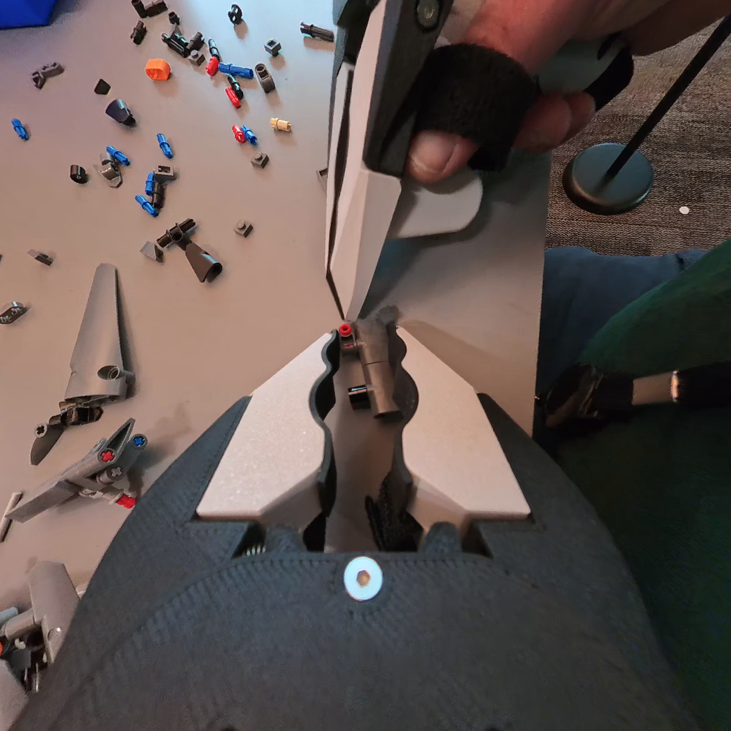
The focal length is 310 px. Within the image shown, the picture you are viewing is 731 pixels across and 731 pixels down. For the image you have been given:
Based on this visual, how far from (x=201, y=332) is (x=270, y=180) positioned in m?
0.100

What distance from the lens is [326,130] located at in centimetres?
18.8

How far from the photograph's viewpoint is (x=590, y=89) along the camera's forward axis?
0.124 metres

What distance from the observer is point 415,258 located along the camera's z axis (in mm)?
161

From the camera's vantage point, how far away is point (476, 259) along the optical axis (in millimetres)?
157

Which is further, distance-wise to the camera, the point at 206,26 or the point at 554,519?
the point at 206,26

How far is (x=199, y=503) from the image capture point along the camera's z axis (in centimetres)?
6.4

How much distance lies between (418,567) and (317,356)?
2.99 inches

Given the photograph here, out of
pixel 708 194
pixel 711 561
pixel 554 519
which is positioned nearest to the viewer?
pixel 554 519

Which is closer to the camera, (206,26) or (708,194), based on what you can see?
(206,26)

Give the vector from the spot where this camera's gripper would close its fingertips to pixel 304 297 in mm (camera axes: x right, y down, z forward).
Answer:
(-33, -21, 12)

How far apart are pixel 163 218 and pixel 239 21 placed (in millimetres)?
161

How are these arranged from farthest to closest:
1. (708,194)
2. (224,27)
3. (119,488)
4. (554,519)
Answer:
(708,194) → (224,27) → (119,488) → (554,519)

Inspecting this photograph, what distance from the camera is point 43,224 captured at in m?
0.198

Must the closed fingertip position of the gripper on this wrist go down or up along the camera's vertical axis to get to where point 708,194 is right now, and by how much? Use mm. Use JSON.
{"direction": "up", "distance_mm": 496}

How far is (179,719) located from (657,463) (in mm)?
141

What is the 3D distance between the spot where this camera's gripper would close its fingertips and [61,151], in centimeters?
25.5

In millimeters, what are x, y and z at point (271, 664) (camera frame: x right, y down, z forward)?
(-12, 40, 41)

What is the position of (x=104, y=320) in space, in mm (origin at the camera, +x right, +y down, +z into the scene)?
(-142, -25, 167)

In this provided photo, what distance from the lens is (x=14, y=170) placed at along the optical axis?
0.698ft

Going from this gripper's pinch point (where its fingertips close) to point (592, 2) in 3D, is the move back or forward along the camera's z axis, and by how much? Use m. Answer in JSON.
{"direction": "back", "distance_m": 0.062}

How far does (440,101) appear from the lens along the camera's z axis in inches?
3.66

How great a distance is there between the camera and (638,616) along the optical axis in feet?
0.158

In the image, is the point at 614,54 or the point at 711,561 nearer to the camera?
the point at 711,561

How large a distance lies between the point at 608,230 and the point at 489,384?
1120mm

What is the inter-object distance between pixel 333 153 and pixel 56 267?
0.613 ft

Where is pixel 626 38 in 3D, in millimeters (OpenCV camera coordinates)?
(95, -119, 112)
